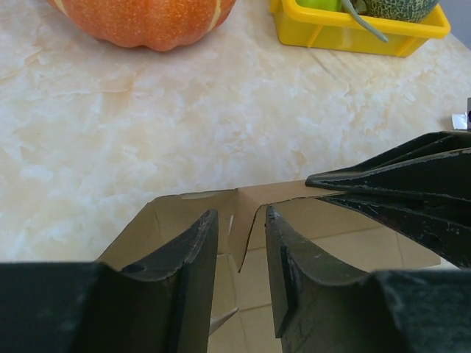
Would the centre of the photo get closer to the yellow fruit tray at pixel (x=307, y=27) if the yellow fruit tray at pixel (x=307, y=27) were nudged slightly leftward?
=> yes
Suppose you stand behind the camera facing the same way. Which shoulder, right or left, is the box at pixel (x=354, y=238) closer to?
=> right
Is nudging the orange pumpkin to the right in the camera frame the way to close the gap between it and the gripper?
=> yes
